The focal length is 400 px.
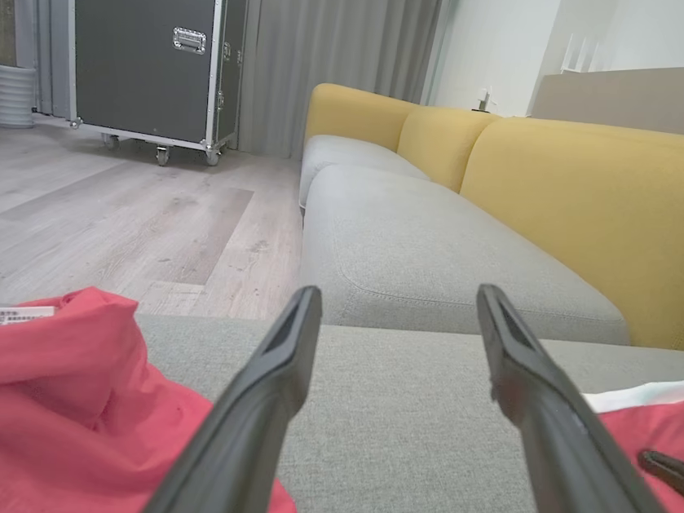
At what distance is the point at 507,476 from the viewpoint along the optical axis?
0.231 metres

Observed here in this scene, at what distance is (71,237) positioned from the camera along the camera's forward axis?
4.407 ft

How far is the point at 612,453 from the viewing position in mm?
60

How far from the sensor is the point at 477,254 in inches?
28.97

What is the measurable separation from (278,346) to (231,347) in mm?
259

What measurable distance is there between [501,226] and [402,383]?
2.935 feet

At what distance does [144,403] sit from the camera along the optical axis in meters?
0.224

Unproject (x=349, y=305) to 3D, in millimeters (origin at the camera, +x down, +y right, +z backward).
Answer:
(74, 12, -601)

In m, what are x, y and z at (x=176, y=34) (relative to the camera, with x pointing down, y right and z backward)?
(-1.146, -0.847, -2.181)

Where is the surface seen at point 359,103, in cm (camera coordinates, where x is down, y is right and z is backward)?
(-99.8, 12.2, -262.3)

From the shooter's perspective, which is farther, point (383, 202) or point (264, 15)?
point (264, 15)

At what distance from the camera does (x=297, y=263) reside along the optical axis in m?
1.456

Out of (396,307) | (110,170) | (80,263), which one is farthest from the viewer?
(110,170)

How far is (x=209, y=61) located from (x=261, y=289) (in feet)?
5.229

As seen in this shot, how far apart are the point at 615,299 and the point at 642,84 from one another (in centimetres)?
82.8

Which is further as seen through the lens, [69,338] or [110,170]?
[110,170]

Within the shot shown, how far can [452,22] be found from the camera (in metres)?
2.875

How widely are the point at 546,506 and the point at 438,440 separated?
20.5 centimetres

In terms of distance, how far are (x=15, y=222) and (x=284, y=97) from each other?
238.3cm

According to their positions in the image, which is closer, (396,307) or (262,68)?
(396,307)

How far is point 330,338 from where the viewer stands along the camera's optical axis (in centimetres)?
36.5

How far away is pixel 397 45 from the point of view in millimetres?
3287

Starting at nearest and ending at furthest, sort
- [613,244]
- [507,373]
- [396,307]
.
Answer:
1. [507,373]
2. [396,307]
3. [613,244]
